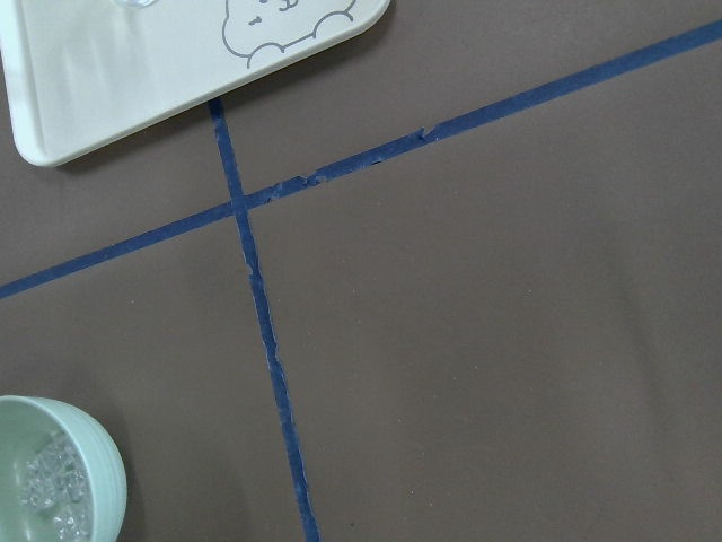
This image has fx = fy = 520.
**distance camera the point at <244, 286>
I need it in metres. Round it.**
0.35

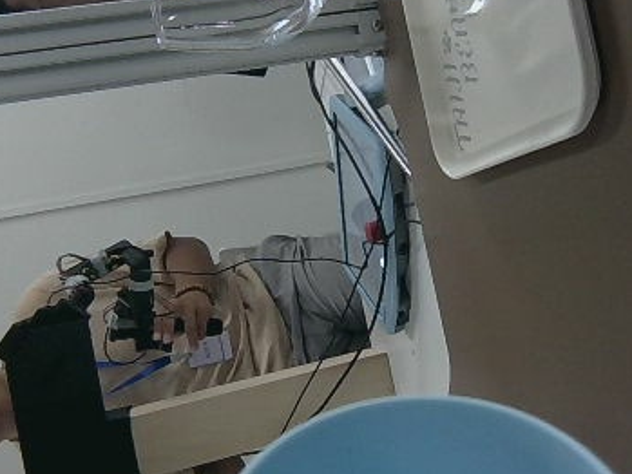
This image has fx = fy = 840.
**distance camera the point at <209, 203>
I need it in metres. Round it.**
2.60

